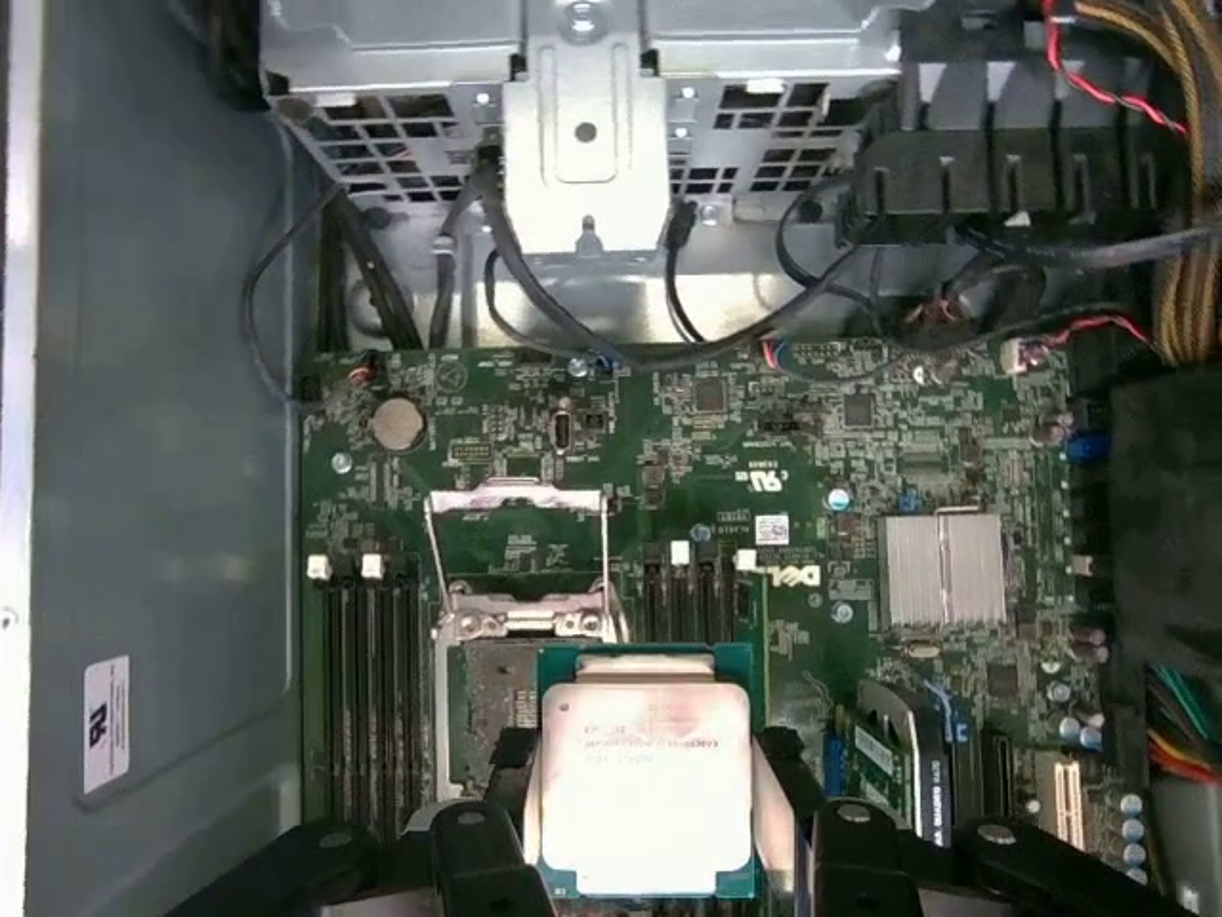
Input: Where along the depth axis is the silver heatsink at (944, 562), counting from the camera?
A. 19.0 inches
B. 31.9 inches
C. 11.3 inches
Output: C
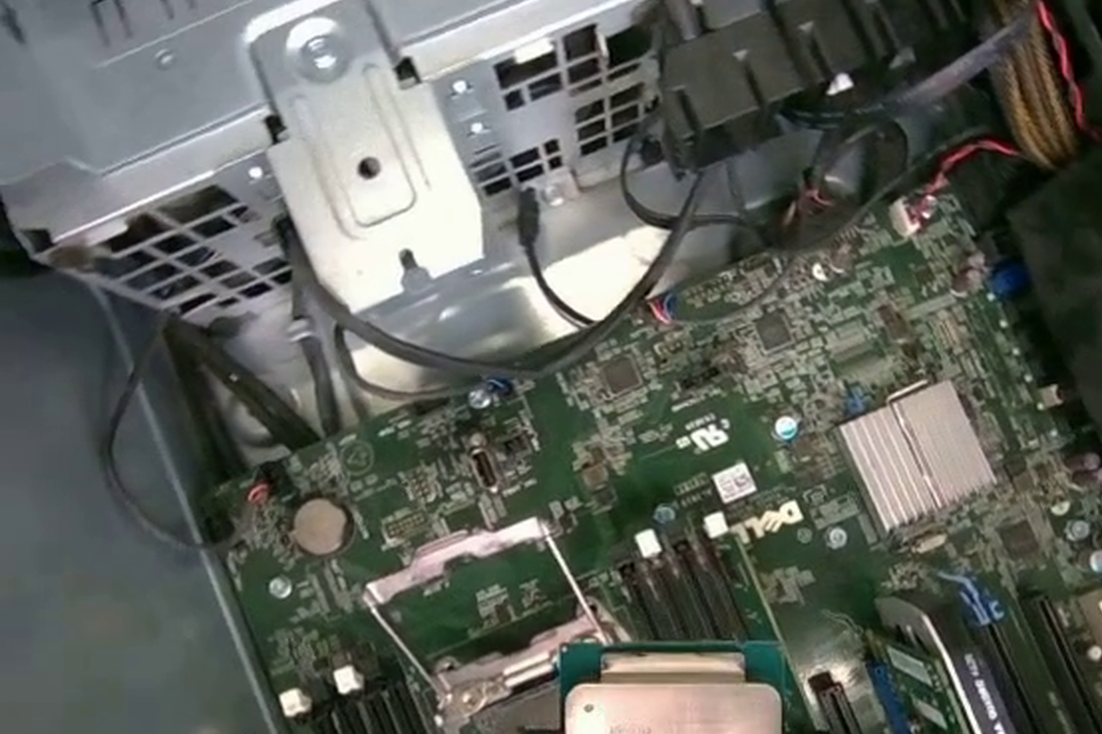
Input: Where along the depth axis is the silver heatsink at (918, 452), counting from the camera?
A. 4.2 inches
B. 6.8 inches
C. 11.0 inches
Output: C
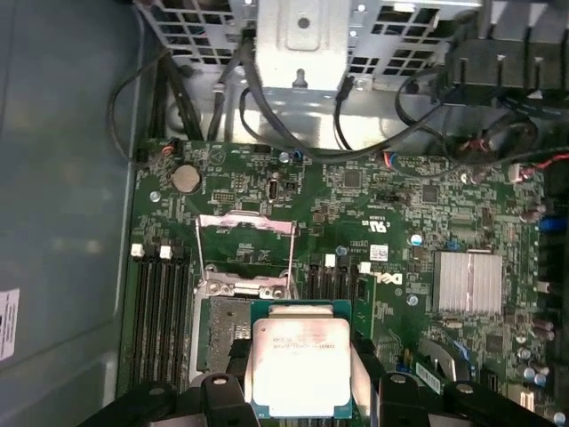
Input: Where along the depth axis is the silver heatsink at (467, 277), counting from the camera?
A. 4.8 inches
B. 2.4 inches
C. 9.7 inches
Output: C
